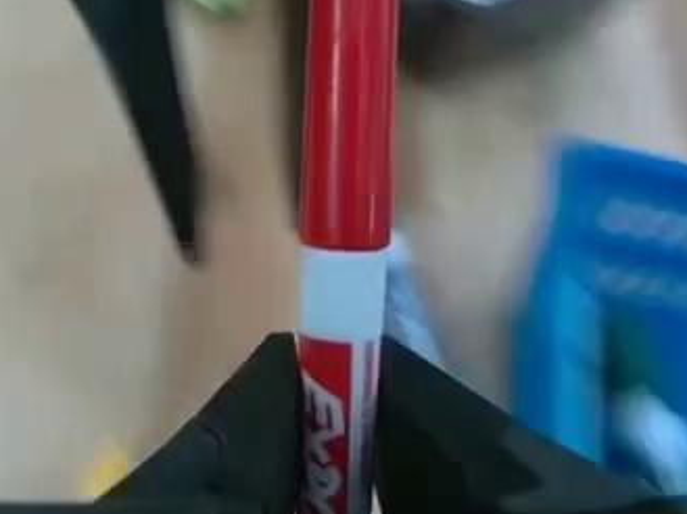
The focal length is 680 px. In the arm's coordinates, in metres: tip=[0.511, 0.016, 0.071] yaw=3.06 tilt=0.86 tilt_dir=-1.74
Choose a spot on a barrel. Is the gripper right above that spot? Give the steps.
Barrel: at (322, 423)
Going straight down, the gripper lands at: (331, 357)
Offset right in the image ≈ -0.005 m
Offset up in the image ≈ -0.015 m
Image right, in the arm's axes = (cos(yaw), sin(yaw)) = (cos(3.06), sin(3.06)) = (-0.997, 0.082)
Image up, in the arm's axes = (-sin(yaw), cos(yaw)) = (-0.082, -0.997)
Move = offset right × image right + offset up × image up = -0.005 × (-0.997, 0.082) + (-0.015) × (-0.082, -0.997) = (0.006, 0.015) m
Target = tip + move = (0.511, 0.016) + (0.006, 0.015) = (0.517, 0.031) m
Distance to move = √(0.006² + 0.015²) = 0.016 m
Lined up (within 0.02 m)? 0.016 < 0.02, so yes
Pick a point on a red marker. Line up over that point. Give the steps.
Red marker: at (339, 109)
Going straight down, the gripper lands at: (331, 357)
Offset right in the image ≈ -0.006 m
Offset up in the image ≈ 0.017 m
Image right, in the arm's axes = (cos(yaw), sin(yaw)) = (cos(3.06), sin(3.06)) = (-0.997, 0.082)
Image up, in the arm's axes = (-sin(yaw), cos(yaw)) = (-0.082, -0.997)
Move = offset right × image right + offset up × image up = -0.006 × (-0.997, 0.082) + 0.017 × (-0.082, -0.997) = (0.005, -0.017) m
Target = tip + move = (0.511, 0.016) + (0.005, -0.017) = (0.516, -0.001) m
Distance to move = √(0.005² + (-0.017)²) = 0.018 m
Lined up before the move (within 0.02 m)? 0.018 < 0.02, so yes
